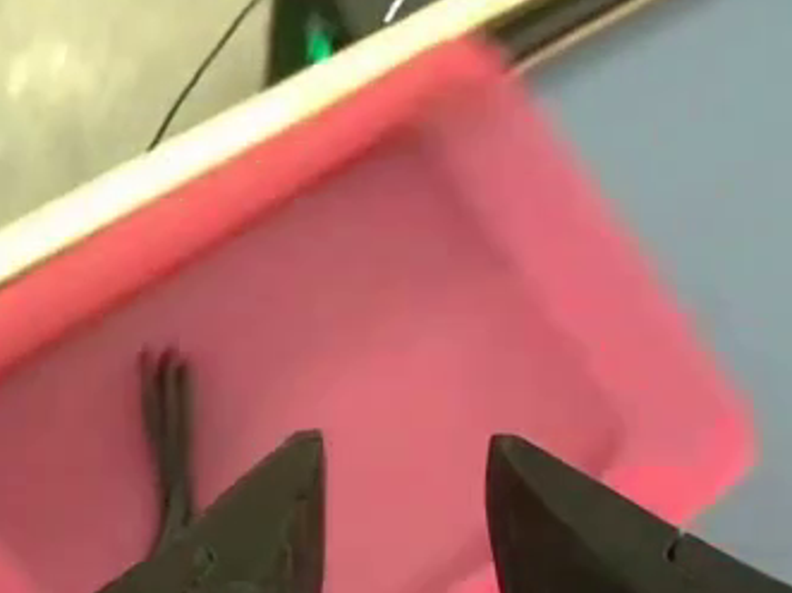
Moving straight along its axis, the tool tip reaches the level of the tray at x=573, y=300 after 20.7 centimeters.
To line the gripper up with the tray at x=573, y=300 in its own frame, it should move 8.5 centimeters to the right and 4.1 centimeters down.
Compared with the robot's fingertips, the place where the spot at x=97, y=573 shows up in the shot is lower.
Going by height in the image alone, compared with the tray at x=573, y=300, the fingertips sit lower.
